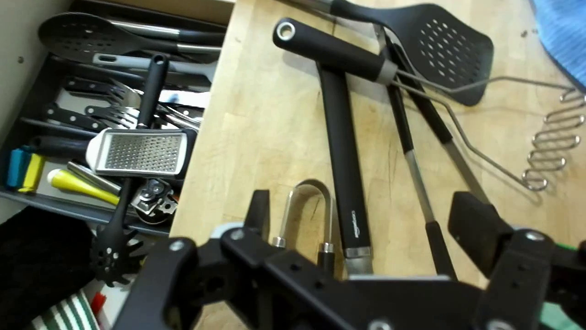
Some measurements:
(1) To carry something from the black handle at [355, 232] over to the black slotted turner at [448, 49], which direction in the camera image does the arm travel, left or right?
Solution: Right.
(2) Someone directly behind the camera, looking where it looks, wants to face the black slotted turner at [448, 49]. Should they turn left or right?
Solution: Right.
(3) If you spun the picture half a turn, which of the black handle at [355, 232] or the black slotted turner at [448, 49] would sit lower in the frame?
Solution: The black slotted turner.
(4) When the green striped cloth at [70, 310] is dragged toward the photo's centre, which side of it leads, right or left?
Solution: Right.
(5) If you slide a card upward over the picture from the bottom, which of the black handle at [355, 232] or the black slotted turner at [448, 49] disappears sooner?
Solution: The black handle.
